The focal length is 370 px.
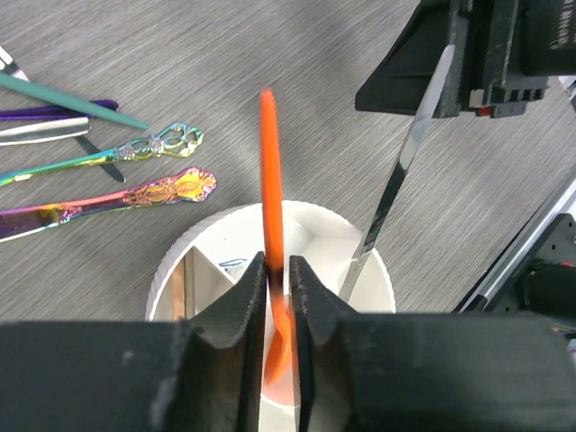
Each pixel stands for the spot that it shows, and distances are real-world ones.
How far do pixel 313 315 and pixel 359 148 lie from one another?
0.885 feet

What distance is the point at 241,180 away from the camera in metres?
0.294

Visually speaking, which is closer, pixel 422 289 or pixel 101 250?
pixel 101 250

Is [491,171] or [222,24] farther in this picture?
[491,171]

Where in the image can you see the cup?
(164, 287)

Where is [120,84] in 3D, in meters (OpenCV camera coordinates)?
(-0.119, -0.094, 0.261)

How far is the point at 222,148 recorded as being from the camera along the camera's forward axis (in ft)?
0.946

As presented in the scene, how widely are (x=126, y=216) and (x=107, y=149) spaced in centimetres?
4.8

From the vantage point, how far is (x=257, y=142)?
299 mm

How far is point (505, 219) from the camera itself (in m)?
0.406

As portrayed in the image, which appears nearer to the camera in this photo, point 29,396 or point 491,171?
point 29,396

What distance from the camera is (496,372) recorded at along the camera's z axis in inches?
1.22

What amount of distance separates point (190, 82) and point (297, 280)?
0.219 meters

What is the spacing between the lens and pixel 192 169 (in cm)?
27.5

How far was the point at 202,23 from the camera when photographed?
28.2 cm

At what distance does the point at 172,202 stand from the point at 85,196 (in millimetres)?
57

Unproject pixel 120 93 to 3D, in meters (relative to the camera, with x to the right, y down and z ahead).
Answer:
(-0.119, -0.087, 0.261)

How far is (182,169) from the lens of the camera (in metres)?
0.277
